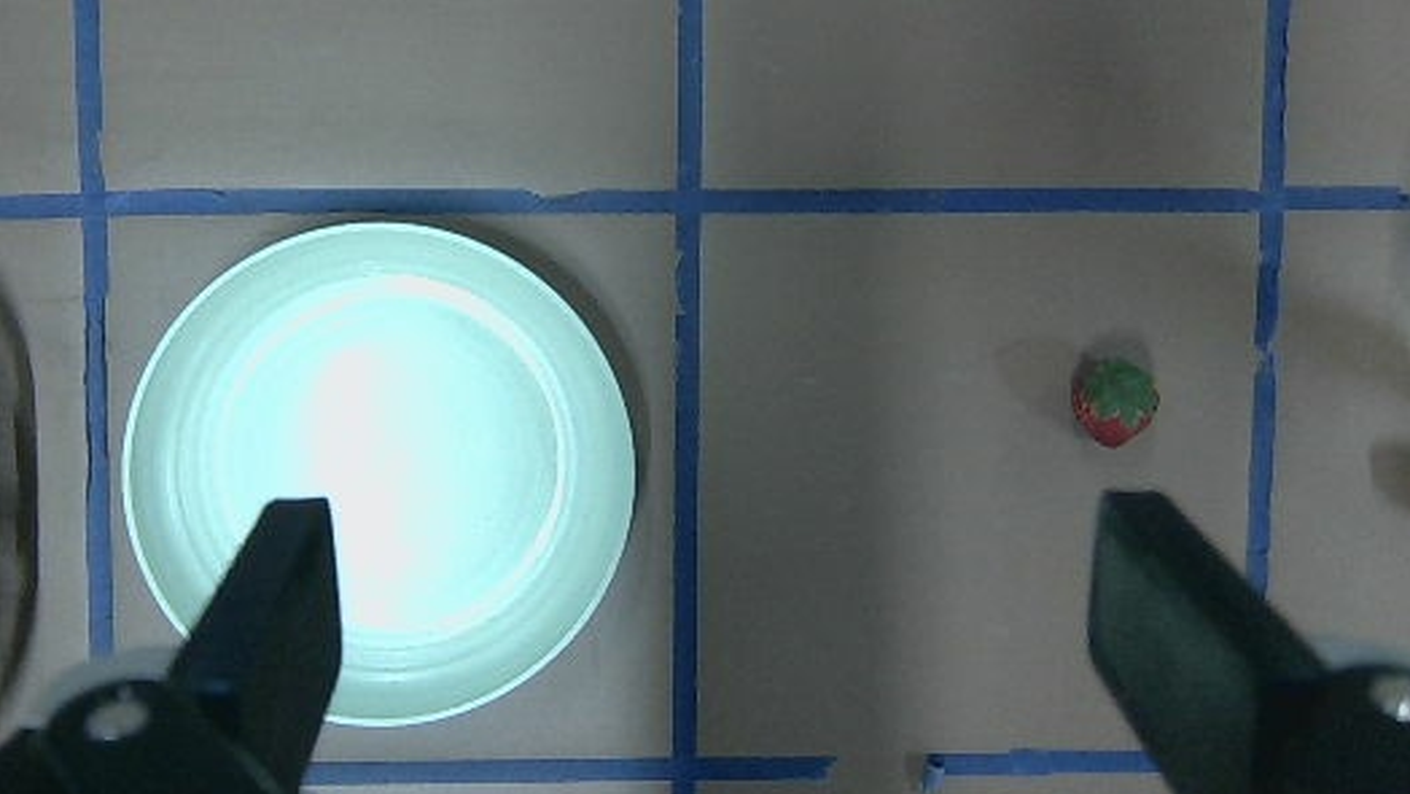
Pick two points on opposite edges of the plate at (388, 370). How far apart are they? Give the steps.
Physical size ≈ 19.9 cm
Edges: (164, 335), (601, 596)
Size in the image = √((601 - 164)² + (596 - 335)²) = 509 px
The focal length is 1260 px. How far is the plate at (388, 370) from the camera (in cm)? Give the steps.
Distance = focal length · physical size / size in the image = 1260 · 19.9 / 509 = 49.3 cm
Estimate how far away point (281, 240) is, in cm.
50.6
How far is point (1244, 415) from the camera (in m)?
0.523
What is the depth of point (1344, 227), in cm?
51.9
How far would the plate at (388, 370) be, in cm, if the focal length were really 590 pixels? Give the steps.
Distance = focal length · physical size / size in the image = 590 · 19.9 / 509 = 23.1 cm
